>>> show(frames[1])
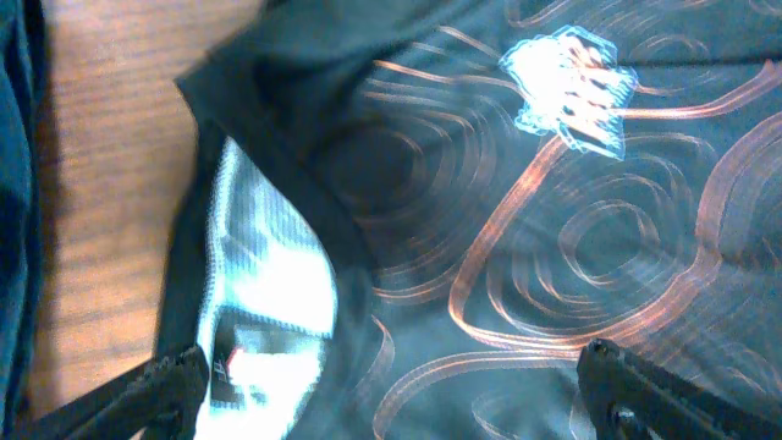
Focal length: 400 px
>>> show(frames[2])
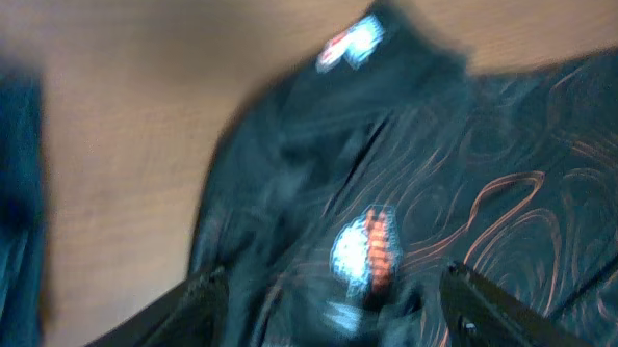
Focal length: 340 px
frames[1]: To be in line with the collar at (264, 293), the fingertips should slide 2.0 inches left.
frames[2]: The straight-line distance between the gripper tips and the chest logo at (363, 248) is 8.0 inches.
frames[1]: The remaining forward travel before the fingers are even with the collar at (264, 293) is 2.3 inches.
